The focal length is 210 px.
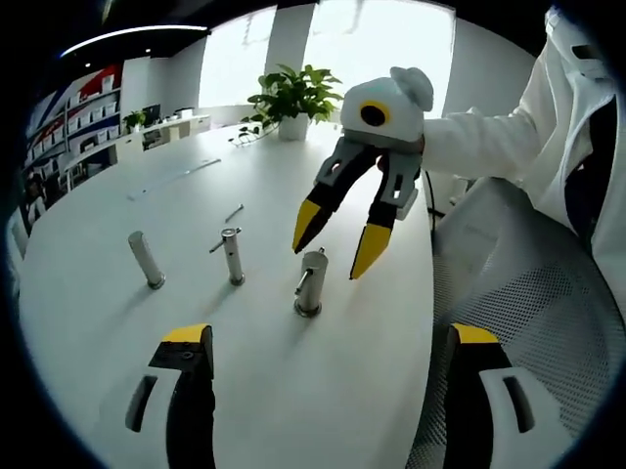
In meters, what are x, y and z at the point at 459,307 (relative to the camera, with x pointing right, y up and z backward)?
(0.166, -0.085, -0.209)

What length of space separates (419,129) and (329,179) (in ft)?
0.324

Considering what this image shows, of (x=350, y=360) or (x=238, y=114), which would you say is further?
(x=238, y=114)

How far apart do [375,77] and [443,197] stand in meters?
1.658

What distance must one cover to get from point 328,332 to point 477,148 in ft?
0.920

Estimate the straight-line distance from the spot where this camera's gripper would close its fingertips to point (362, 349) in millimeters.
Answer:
71

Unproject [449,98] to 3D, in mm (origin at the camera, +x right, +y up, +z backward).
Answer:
(1383, 1578, -1609)

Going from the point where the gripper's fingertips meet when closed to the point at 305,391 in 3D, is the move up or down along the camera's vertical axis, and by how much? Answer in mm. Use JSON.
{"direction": "down", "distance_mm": 60}

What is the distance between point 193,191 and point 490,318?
0.522 meters

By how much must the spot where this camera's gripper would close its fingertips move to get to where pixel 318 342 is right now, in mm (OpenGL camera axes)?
(-10, -33, -51)

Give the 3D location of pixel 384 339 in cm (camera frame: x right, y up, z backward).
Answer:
(5.6, -9.6, -17.6)

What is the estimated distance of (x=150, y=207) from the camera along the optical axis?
0.943 ft

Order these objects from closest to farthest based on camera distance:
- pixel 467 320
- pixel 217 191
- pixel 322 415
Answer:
pixel 322 415, pixel 467 320, pixel 217 191

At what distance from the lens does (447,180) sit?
203.5cm

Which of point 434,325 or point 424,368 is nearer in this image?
point 424,368

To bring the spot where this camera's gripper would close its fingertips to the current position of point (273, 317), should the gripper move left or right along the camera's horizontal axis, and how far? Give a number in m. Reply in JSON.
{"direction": "left", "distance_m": 0.053}

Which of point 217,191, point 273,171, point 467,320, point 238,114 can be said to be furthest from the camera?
point 238,114

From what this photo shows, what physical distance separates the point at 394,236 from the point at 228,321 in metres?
0.265

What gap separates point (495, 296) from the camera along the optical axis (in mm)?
167

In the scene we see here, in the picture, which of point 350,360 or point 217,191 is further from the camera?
point 217,191

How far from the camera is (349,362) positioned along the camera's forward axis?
0.154 metres

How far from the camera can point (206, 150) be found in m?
0.602

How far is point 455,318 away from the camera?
203 mm

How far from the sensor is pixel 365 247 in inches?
6.58

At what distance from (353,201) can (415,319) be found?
26.0 cm

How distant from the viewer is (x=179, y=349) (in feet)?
0.219

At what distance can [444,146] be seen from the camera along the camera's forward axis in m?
0.200
